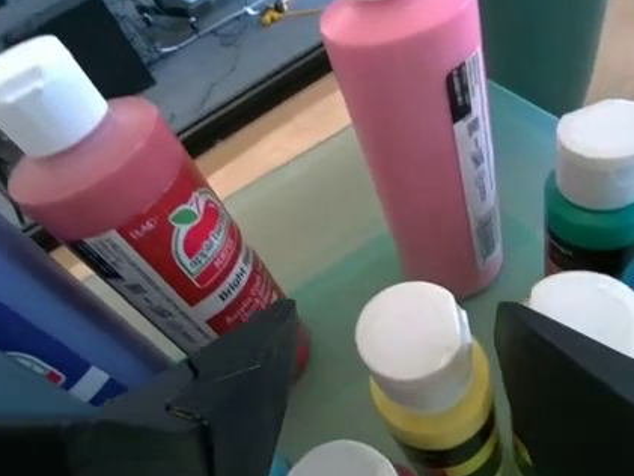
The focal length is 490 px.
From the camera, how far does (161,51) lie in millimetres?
2877

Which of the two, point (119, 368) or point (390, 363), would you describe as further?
point (119, 368)

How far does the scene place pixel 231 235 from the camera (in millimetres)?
181

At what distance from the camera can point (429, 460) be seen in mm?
134

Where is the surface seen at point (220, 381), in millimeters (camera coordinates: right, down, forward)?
(-13, 20, 69)

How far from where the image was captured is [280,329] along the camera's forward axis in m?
0.090

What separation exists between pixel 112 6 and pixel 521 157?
109.70 inches

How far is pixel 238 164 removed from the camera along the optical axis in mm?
370

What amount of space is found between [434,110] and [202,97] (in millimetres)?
2398

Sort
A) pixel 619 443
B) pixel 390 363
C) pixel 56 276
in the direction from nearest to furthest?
pixel 619 443
pixel 390 363
pixel 56 276

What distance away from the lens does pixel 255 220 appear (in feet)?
1.023

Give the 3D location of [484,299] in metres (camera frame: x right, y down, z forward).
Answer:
(0.078, 0.028, 0.223)

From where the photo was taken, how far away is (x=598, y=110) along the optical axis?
138 mm

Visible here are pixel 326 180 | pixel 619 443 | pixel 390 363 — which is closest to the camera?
pixel 619 443

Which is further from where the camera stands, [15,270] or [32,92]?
[15,270]

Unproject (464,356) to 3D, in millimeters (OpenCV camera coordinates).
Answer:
(34, 27, 111)

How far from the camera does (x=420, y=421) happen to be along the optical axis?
0.392ft

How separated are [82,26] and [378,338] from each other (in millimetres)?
2740

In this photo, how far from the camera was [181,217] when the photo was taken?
6.20 inches

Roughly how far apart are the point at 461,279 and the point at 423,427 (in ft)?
0.347

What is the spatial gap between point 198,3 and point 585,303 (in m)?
3.331

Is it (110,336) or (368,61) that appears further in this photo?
(110,336)

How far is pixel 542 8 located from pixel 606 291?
0.558 feet
